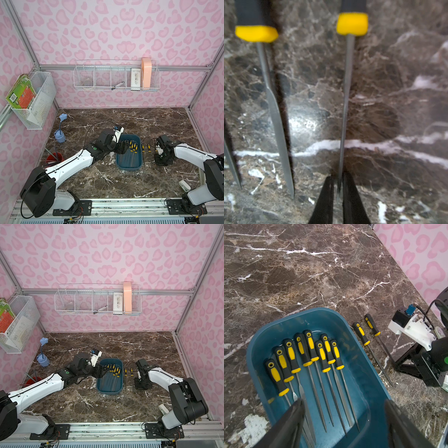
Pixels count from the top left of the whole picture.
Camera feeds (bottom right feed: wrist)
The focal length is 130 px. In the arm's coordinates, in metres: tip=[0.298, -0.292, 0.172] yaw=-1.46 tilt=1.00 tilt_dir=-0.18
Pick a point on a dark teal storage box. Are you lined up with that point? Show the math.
Dark teal storage box: at (254, 350)
Spot straight below the gripper: (307, 405)
Offset right in the picture ≈ -0.091 m
Offset up in the picture ≈ 0.065 m
Picture right, in the arm's axes = (cos(yaw), sin(yaw)) = (cos(-1.46), sin(-1.46)) = (0.111, -0.994)
Picture up, in the arm's axes = (-sin(yaw), cos(yaw)) = (0.994, 0.111)
Move = offset right · picture right + offset up · picture up = -0.091 · (0.111, -0.994) + 0.065 · (0.994, 0.111) = (0.055, 0.098) m
Target = tip + move = (0.298, -0.292) + (0.055, 0.098) = (0.353, -0.194) m
Distance to move = √(0.055² + 0.098²) = 0.112 m
Lined up (within 0.02 m)? 0.112 ≥ 0.02, so no
